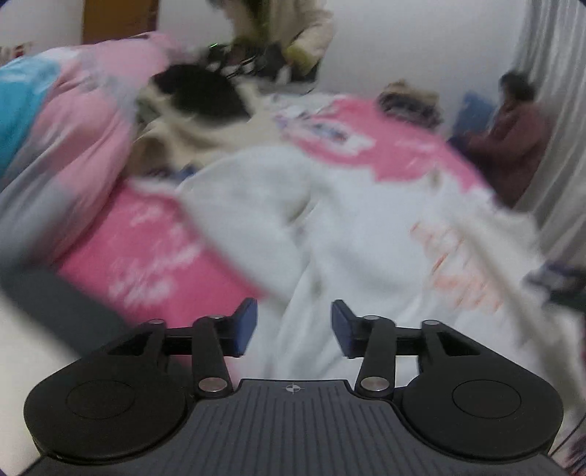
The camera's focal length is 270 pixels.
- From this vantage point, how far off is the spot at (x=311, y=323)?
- 24.7 cm
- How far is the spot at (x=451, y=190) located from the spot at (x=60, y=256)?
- 64.3 cm
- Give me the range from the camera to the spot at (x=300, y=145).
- 58.6 cm
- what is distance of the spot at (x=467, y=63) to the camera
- 132.4 cm
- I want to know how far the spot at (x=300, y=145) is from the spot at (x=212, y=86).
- 23.8 cm
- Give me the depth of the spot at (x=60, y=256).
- 24.0 cm
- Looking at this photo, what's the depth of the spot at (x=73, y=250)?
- 25.5 cm
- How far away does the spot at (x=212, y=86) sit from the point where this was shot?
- 42.6 cm
